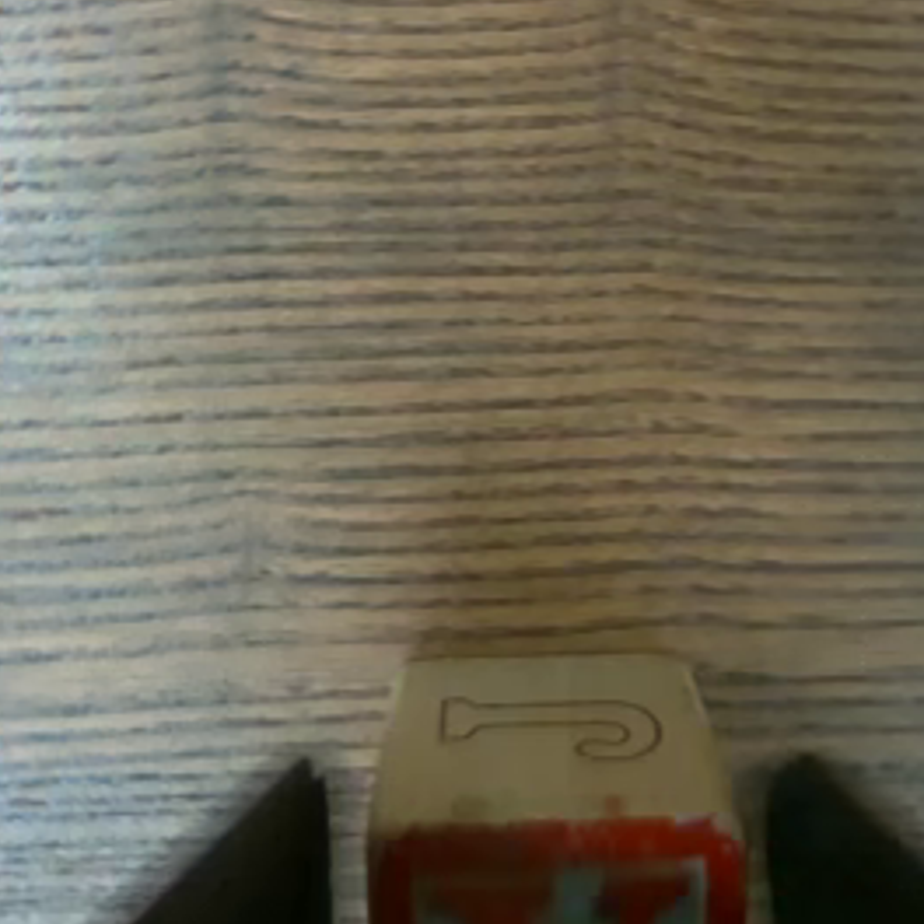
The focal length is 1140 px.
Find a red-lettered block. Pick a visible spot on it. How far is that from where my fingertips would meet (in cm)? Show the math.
Where the fingertips would meet: pixel (557, 811), depth ≈ 9.5 cm
Red-lettered block: pixel (551, 820), depth ≈ 8.6 cm
Ahead = object depth − fingertip depth = 8.6 − 9.5 = -0.9 cm
Right of the fingertips ≈ 0.0 cm
Down from the fingertips ≈ -0.2 cm
Total distance = √(ahead² + right² + down²) = √((-0.9)² + 0.0² + (-0.2)²) = 0.9 cm
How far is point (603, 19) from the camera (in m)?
0.105
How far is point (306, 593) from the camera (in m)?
0.114
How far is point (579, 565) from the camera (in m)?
0.115
